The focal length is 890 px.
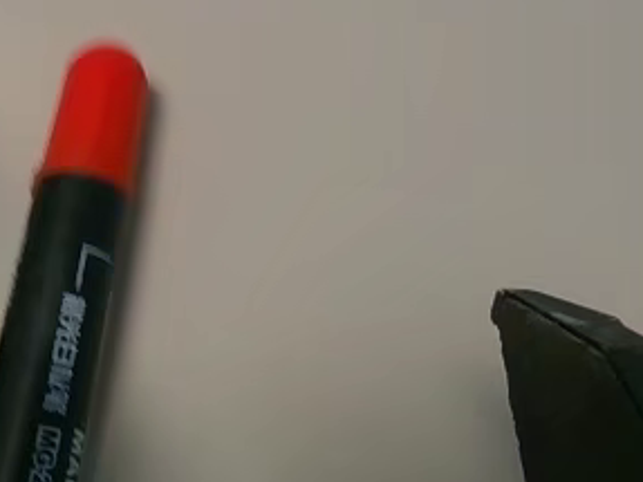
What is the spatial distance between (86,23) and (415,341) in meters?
0.10

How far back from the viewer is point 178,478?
0.15 metres

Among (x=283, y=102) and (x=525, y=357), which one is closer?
(x=525, y=357)

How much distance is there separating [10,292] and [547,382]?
0.09m

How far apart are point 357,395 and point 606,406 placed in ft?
0.24

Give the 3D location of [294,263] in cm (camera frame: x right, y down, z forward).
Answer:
(-0.6, 0.4, 17.5)

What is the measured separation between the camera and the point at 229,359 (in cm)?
16.4

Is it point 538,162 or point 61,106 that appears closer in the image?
point 61,106

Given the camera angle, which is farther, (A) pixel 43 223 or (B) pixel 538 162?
(B) pixel 538 162

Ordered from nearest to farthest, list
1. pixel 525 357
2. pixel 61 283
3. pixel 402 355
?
pixel 525 357
pixel 61 283
pixel 402 355

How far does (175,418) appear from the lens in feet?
0.52

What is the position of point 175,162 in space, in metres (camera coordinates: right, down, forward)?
(-0.030, -0.016, 0.179)

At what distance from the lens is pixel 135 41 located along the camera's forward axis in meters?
0.19

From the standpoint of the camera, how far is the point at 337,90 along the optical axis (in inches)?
7.67

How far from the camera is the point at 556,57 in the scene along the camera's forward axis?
212mm

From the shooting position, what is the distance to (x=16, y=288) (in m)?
0.14

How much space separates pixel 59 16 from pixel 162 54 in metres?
0.02

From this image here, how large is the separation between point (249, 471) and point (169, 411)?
0.02 meters

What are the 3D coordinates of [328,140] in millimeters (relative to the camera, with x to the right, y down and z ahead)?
(1, -21, 189)

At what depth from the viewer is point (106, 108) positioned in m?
0.16

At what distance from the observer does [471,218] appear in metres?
0.19

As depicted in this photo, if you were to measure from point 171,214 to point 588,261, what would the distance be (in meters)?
0.09

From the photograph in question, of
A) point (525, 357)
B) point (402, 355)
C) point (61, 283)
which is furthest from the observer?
point (402, 355)
